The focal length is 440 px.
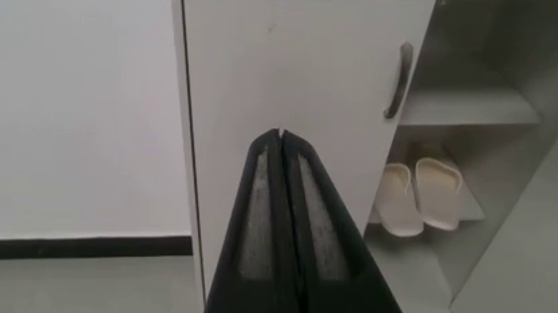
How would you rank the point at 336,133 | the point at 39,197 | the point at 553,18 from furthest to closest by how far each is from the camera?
1. the point at 39,197
2. the point at 553,18
3. the point at 336,133

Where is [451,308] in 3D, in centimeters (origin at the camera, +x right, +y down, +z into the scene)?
(29.8, 26.4, 77.9)

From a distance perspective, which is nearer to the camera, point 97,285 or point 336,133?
point 336,133

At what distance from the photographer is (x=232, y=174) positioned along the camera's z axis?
48.4 centimetres

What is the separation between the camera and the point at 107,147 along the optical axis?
0.756 metres

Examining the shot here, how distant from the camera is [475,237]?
0.732 m

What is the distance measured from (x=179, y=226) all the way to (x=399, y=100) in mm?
606

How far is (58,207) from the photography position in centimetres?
83.6

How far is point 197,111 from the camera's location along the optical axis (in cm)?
42.1

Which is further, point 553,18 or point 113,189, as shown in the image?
point 113,189

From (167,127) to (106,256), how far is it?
383 millimetres

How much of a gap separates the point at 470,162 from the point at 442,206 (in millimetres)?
102

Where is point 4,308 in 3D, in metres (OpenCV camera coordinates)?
(-0.554, 0.306, 0.831)

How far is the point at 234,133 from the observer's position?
44.7 cm

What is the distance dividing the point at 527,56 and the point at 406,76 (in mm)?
277

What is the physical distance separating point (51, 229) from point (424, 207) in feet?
2.374

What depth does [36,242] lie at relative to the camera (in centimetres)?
88.5

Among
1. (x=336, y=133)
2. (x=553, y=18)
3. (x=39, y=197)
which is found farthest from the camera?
(x=39, y=197)

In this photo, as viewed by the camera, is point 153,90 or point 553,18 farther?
point 153,90

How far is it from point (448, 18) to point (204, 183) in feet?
1.485

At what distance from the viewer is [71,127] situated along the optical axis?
2.359 ft

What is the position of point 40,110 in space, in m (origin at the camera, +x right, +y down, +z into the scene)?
(-0.391, -0.076, 0.688)

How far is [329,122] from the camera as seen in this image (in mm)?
459
